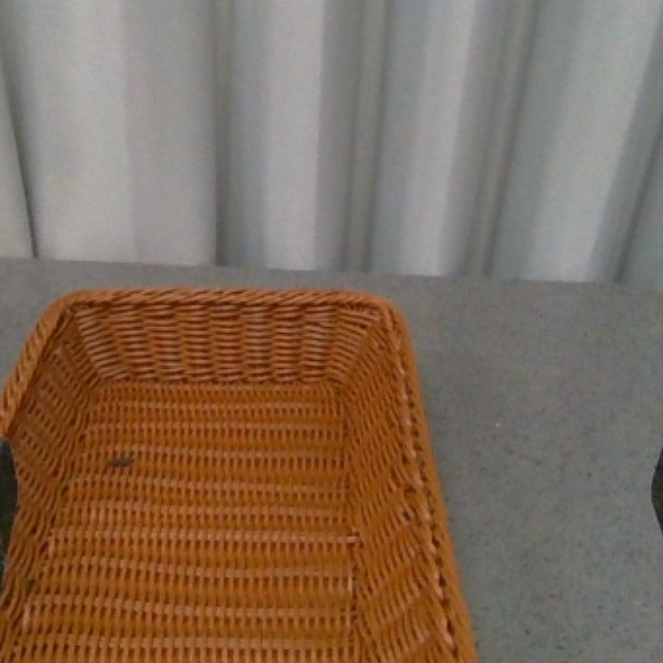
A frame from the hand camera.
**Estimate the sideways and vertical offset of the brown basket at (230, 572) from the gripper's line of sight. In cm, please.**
left: 2.2 centimeters, then down: 26.8 centimeters

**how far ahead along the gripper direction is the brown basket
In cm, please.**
20.3 centimeters

